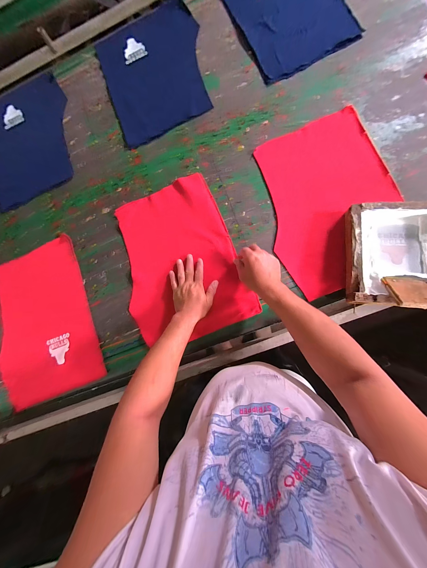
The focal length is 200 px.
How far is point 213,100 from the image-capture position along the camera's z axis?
645 mm

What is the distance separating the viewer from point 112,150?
2.214ft

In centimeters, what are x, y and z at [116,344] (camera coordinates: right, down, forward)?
(-29.4, 18.4, 59.4)

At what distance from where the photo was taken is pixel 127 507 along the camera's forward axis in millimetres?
238

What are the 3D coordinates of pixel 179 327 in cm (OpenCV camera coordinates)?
(-8.2, 10.7, 48.2)

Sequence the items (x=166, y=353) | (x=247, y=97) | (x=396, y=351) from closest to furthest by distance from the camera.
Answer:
(x=166, y=353)
(x=247, y=97)
(x=396, y=351)

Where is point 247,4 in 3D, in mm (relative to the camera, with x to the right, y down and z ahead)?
(113, -927, 649)

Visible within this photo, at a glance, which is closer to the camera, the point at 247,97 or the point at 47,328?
the point at 247,97

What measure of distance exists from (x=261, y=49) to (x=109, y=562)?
1.13m

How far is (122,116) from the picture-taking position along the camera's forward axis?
68.1cm

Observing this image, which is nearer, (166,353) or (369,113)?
(166,353)

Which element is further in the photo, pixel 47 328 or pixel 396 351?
pixel 396 351

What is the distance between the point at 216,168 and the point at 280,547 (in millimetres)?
737

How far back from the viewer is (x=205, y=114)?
0.64 m

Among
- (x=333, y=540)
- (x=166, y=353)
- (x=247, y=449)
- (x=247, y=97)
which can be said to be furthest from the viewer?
(x=247, y=97)

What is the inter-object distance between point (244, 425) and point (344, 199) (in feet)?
1.99

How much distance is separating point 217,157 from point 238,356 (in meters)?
0.61

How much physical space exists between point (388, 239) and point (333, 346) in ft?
1.21

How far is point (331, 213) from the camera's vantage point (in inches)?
21.81

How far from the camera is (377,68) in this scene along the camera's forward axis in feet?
1.86

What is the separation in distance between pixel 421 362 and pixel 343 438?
168.9cm

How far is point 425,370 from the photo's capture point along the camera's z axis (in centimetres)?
131.3

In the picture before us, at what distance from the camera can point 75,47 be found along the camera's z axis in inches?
29.27
